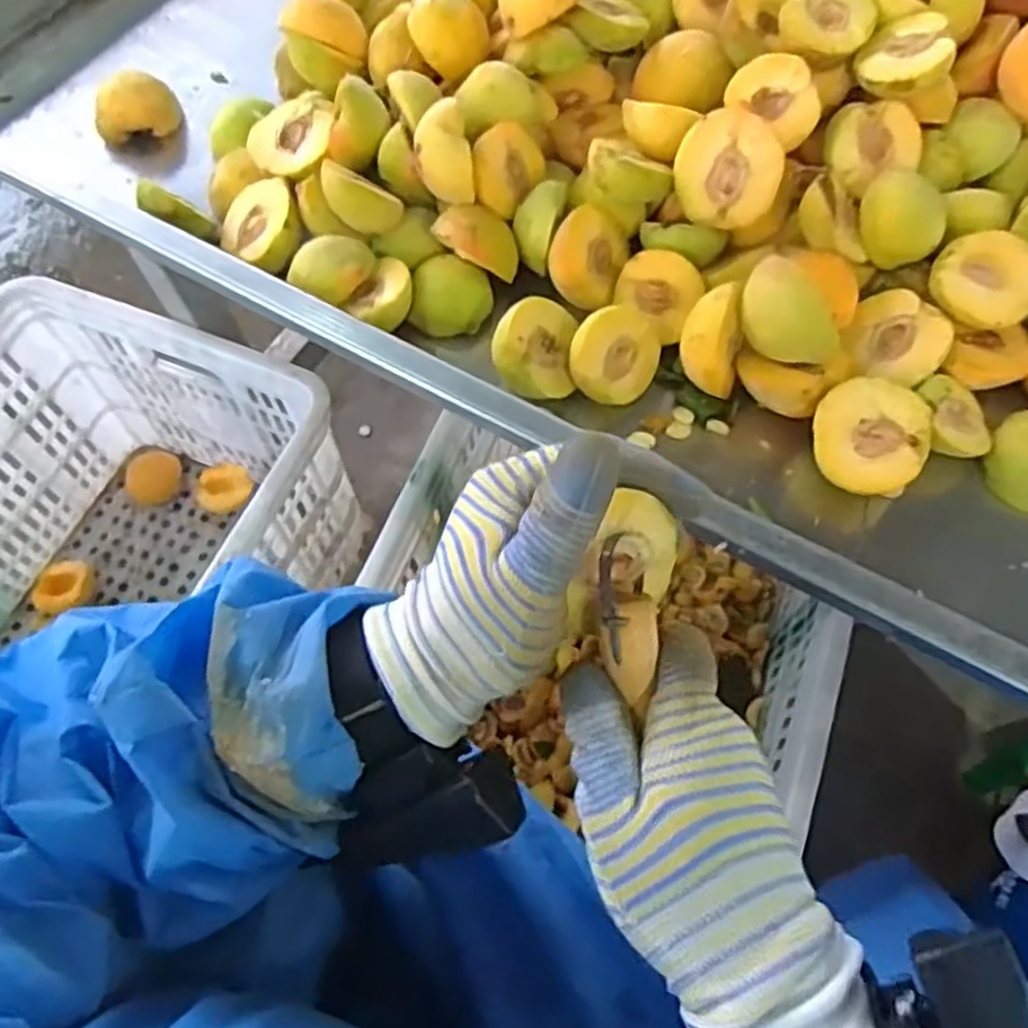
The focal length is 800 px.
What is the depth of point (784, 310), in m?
0.457
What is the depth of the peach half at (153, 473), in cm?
94.5
